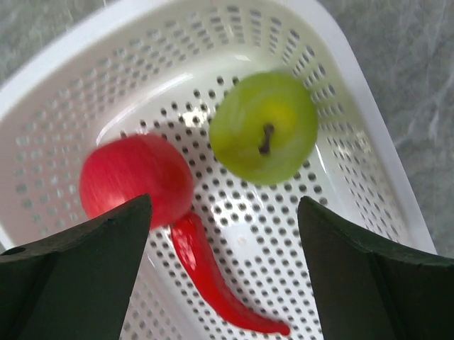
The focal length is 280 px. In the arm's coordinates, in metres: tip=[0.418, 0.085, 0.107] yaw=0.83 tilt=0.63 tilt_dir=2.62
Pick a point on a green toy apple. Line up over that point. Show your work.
Green toy apple: at (252, 132)
Spot straight below the gripper: (243, 163)
Gap right in the picture ≈ 0.014 m
Gap up in the picture ≈ 0.035 m
Picture right, in the arm's axes = (cos(yaw), sin(yaw)) = (cos(0.83), sin(0.83)) = (0.675, 0.738)
Picture up, in the arm's axes = (-sin(yaw), cos(yaw)) = (-0.738, 0.675)
Move = gap right · picture right + gap up · picture up = 0.014 · (0.675, 0.738) + 0.035 · (-0.738, 0.675) = (-0.016, 0.034) m
New position = tip + move = (0.418, 0.085) + (-0.016, 0.034) = (0.402, 0.119) m
Length of the move = √((-0.016)² + 0.034²) = 0.038 m
Lined up before the move (within 0.02 m)? 0.038 ≥ 0.02, so no
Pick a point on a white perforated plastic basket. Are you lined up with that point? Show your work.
White perforated plastic basket: at (147, 65)
Spot straight below the gripper: (243, 163)
Gap right in the picture ≈ -0.061 m
Gap up in the picture ≈ 0.076 m
Picture right, in the arm's axes = (cos(yaw), sin(yaw)) = (cos(0.83), sin(0.83)) = (0.675, 0.738)
Picture up, in the arm's axes = (-sin(yaw), cos(yaw)) = (-0.738, 0.675)
Move = gap right · picture right + gap up · picture up = -0.061 · (0.675, 0.738) + 0.076 · (-0.738, 0.675) = (-0.097, 0.006) m
New position = tip + move = (0.418, 0.085) + (-0.097, 0.006) = (0.321, 0.091) m
Length of the move = √((-0.097)² + 0.006²) = 0.097 m
Lined up (within 0.02 m)? 0.097 ≥ 0.02, so no
